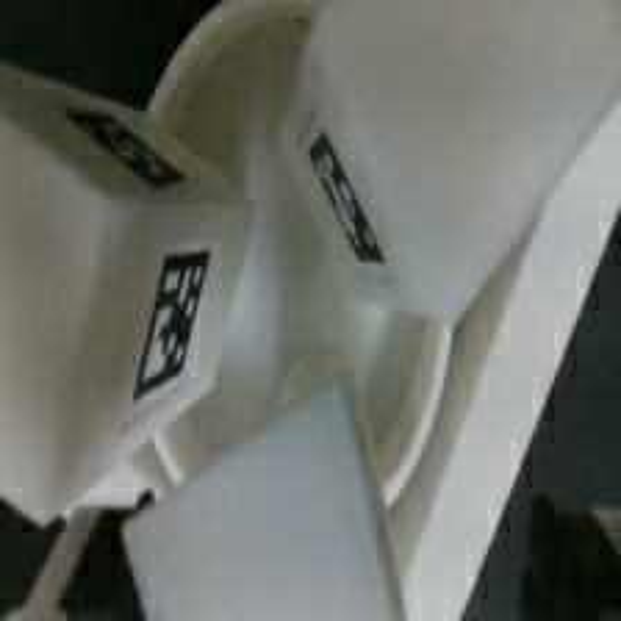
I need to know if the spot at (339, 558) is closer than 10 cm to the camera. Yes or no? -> yes
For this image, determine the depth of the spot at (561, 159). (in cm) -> 6.9 cm
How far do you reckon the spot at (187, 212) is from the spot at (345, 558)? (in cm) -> 5.6 cm
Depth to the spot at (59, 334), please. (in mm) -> 75 mm
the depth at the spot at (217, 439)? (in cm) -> 16.0 cm
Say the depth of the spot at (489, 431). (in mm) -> 138 mm
